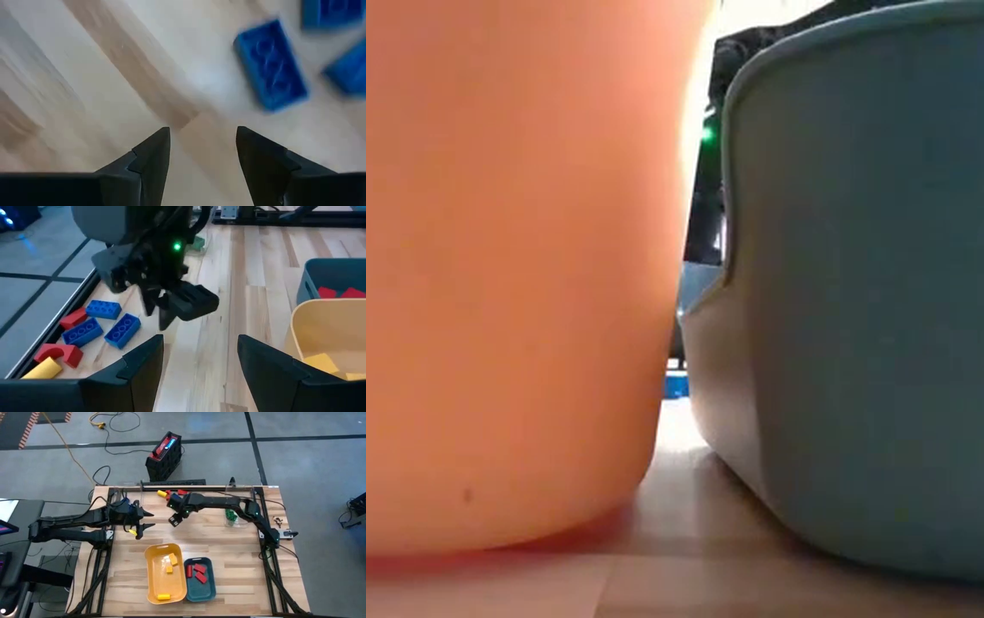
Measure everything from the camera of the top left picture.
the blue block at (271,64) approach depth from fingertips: 1.5 in.
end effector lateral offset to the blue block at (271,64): 2.0 in to the right.
